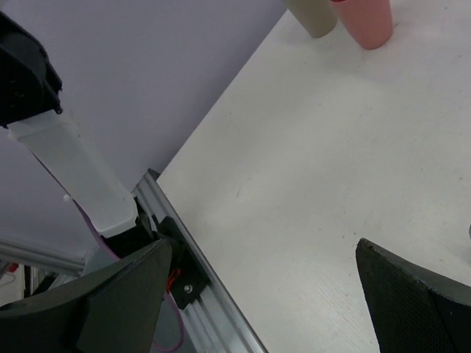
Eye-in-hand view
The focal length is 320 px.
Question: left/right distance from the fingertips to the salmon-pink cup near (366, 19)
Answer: Right by 0.149 meters.

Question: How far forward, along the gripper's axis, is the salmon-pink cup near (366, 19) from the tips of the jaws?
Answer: About 0.410 meters.

